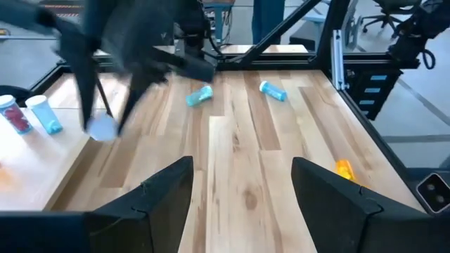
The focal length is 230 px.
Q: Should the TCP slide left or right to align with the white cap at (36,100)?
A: The white cap at (36,100)? left.
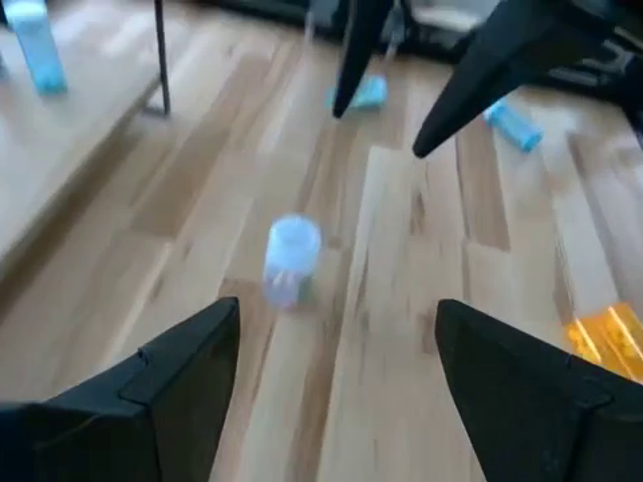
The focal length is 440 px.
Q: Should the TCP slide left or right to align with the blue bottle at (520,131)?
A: The blue bottle at (520,131)? right.
